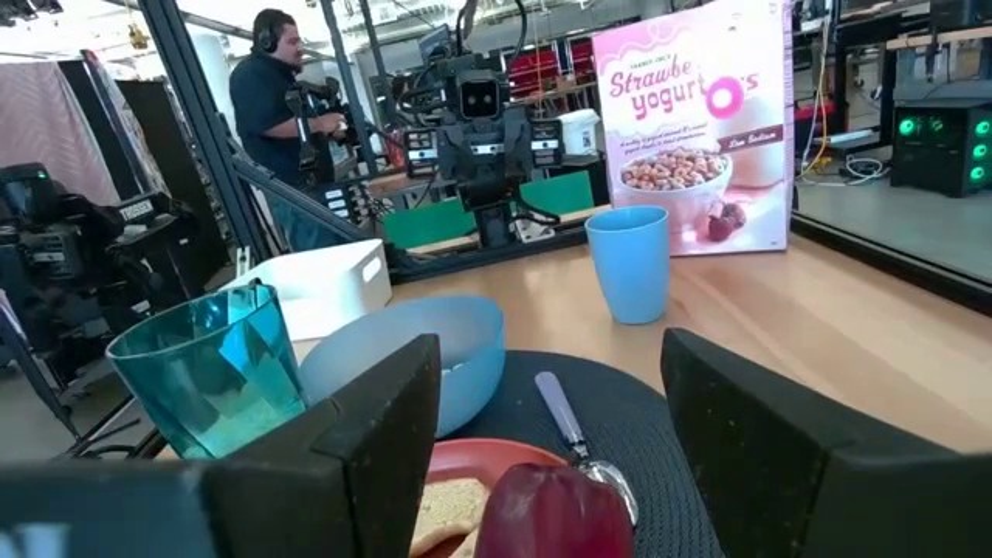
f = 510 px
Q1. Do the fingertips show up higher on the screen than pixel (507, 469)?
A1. Yes

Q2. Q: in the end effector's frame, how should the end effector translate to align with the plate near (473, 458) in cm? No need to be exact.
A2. Left by 2 centimetres; down by 17 centimetres

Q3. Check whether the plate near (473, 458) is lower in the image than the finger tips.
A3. Yes

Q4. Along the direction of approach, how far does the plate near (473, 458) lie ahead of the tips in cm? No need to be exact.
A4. About 17 centimetres

